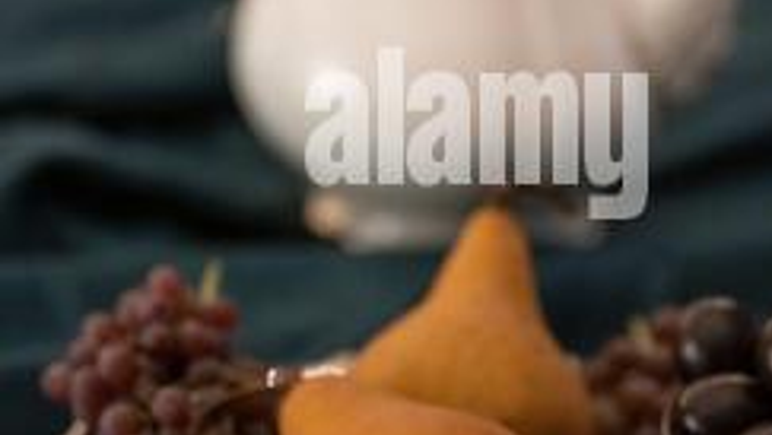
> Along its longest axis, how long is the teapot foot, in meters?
0.100m.
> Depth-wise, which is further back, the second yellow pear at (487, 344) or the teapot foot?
The teapot foot.
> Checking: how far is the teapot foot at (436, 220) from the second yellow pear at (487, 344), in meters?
0.238m.
